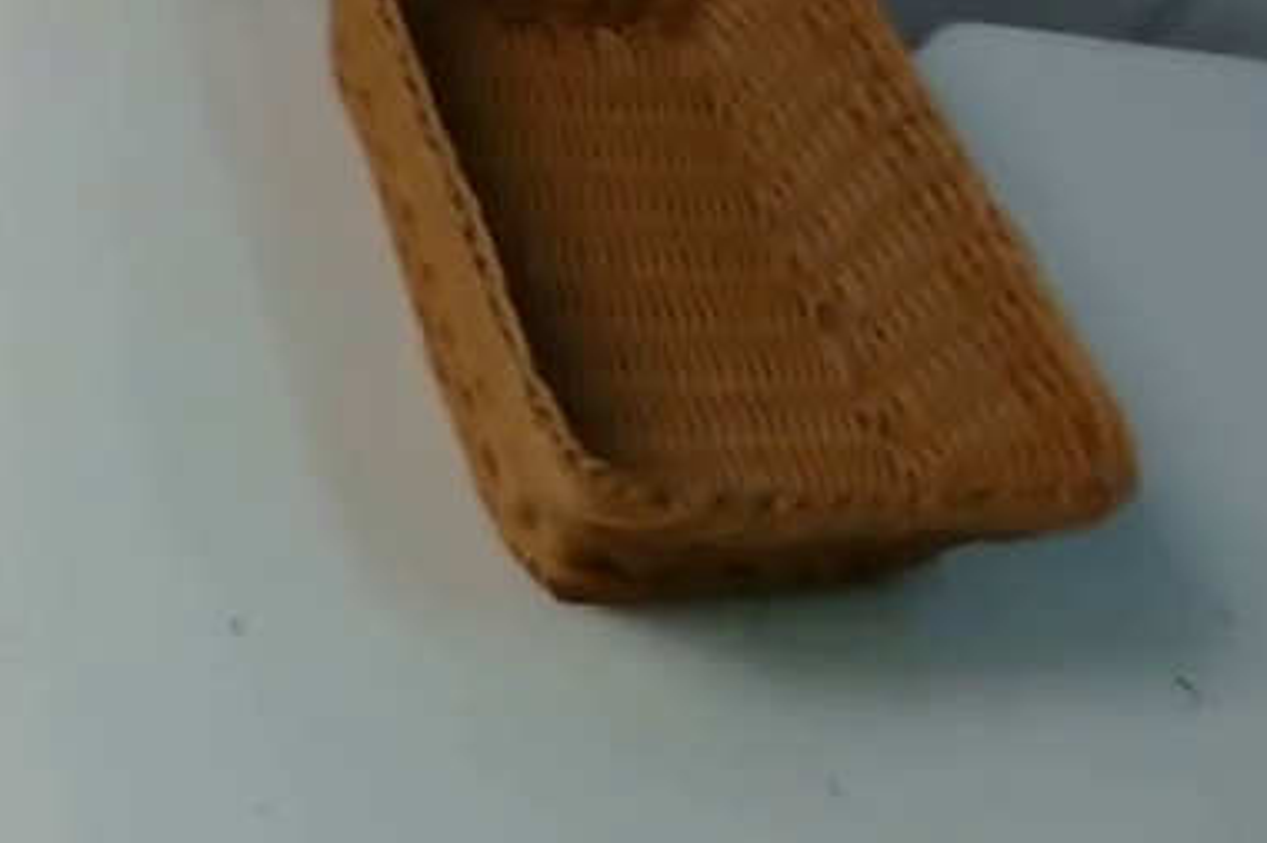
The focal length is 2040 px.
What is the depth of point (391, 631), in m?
0.55
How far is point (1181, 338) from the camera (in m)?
0.76
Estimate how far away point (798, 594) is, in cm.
61.2
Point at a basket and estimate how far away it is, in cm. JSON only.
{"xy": [745, 518], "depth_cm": 52.6}
